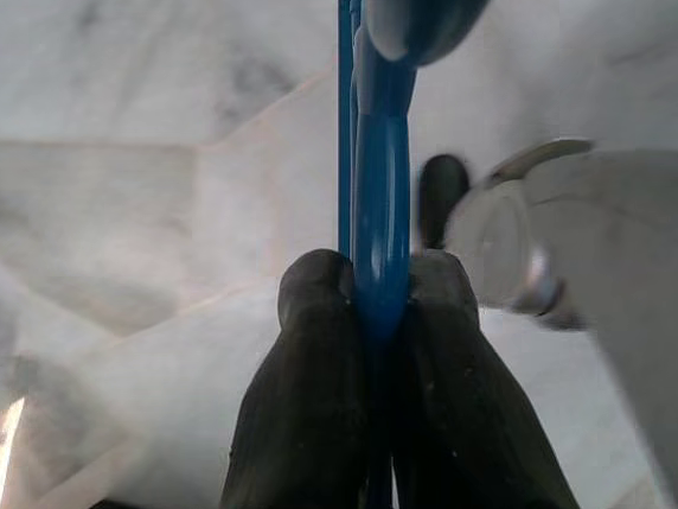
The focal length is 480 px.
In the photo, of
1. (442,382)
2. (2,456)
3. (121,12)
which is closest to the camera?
(442,382)

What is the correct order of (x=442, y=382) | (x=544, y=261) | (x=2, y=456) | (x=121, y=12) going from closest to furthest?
(x=442, y=382) < (x=544, y=261) < (x=121, y=12) < (x=2, y=456)

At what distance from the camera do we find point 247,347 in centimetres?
66.9

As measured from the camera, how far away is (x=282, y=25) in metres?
0.586

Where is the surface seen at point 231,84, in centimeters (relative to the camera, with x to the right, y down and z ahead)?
(-13.7, -21.6, 60.1)

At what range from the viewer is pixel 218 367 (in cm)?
67.9

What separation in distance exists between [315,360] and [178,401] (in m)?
0.709

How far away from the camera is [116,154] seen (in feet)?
2.052

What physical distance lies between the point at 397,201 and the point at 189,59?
613 mm

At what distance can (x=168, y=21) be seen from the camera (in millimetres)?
594

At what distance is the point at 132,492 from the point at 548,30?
898mm

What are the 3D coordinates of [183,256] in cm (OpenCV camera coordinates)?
(-21.5, 0.4, 64.8)

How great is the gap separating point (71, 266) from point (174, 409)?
259 mm

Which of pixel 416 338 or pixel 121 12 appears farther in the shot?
pixel 121 12

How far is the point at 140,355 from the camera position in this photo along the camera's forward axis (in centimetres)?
68.5

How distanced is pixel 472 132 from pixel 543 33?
13.6 centimetres

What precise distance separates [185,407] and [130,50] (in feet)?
1.653

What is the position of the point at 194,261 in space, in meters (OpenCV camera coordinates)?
(-0.199, 0.010, 0.648)

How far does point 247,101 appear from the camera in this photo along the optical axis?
0.603 metres

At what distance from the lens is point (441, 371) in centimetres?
6.3

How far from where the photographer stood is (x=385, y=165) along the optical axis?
7.1 centimetres

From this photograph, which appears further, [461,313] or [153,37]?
[153,37]

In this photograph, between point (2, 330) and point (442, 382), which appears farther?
point (2, 330)
